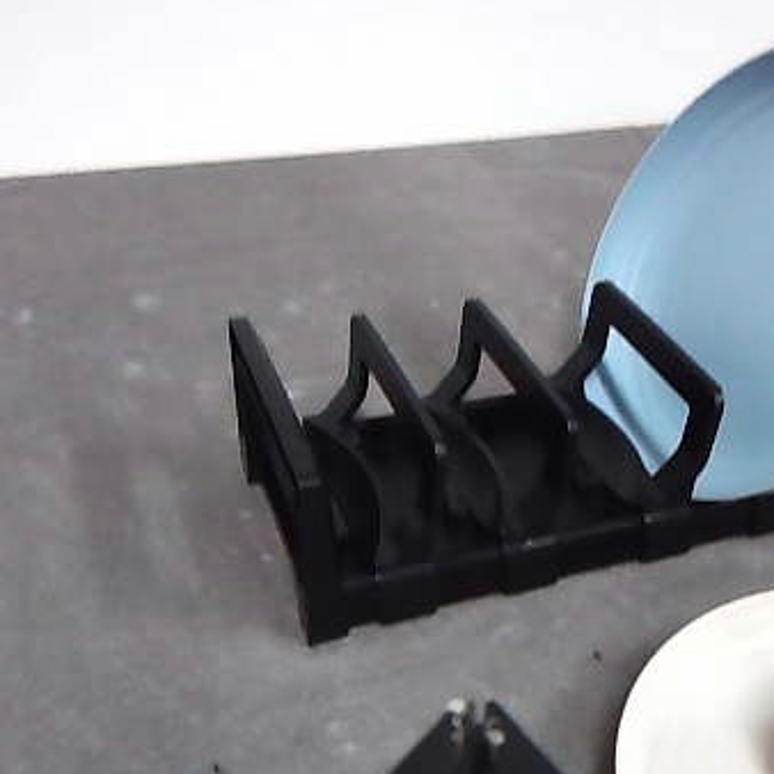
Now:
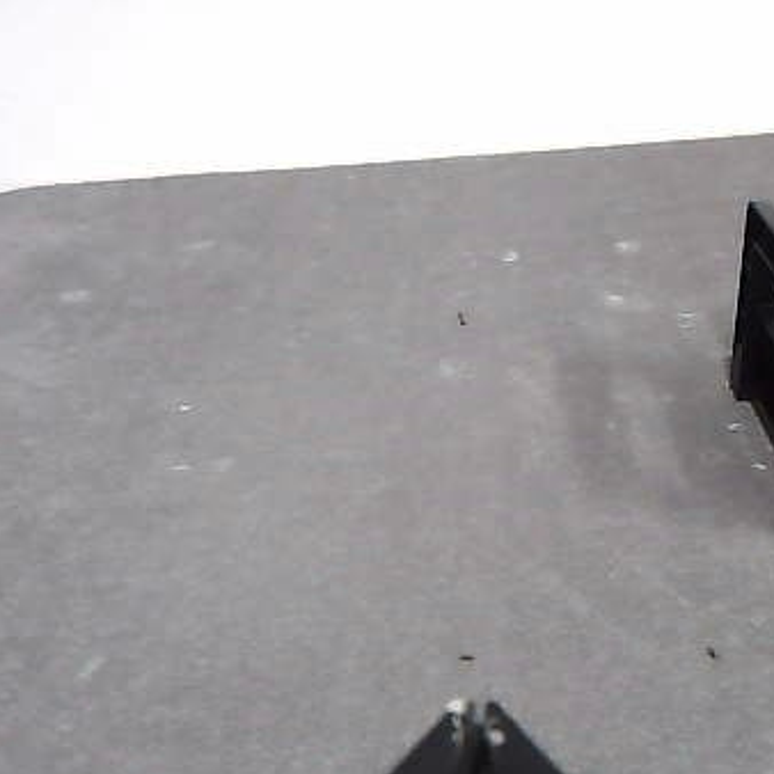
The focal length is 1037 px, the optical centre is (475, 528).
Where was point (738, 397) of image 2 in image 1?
[250, 481]
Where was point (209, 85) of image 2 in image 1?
out of view
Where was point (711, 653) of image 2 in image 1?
[215, 769]
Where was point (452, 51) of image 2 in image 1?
out of view
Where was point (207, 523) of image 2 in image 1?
out of view
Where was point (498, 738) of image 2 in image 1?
on the gripper
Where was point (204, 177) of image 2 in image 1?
out of view
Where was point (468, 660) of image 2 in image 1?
out of view
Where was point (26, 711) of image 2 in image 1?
out of view
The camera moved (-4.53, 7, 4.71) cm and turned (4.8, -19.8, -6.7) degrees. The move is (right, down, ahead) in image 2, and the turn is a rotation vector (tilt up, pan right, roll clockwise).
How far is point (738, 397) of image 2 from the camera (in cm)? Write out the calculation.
Same point in image 1: (250, 481)
Lens distortion: small
Corrected for the turn = (250, 481) rotated by (-4.8, 19.8, 6.7) degrees = (614, 564)
Disparity in y = 564 - 397 = 167 px
Pixels from centre = 564 - 528 = 36 px
Depth = (focal length * move down - pixels from centre * move ahead) / disparity = (1037 * 7 - 36 * 4.71) / 167 = (7259 - 169.56) / 167 = 7089.44 / 167 = 42.5 cm
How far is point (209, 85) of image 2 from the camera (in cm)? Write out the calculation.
Same point in image 1: out of view, so can't triangulate
Depth: about 71.0 cm
